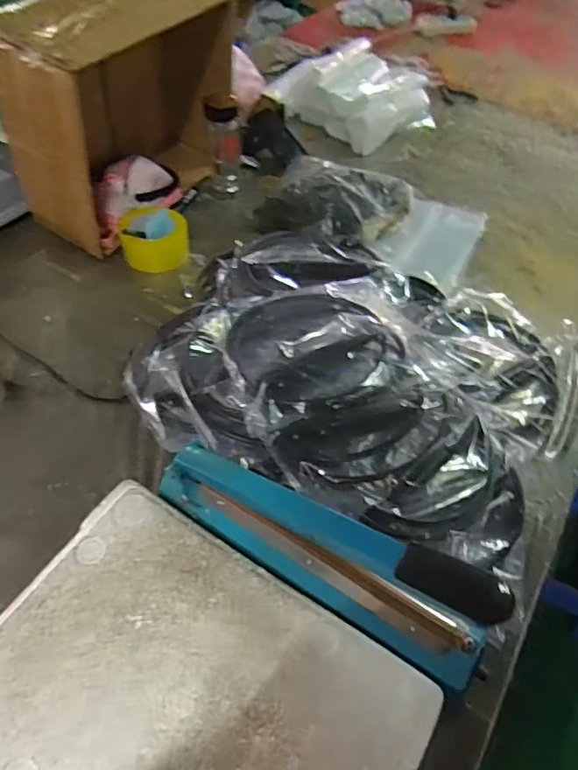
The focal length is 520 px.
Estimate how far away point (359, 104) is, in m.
1.25
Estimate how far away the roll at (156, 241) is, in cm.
95.2
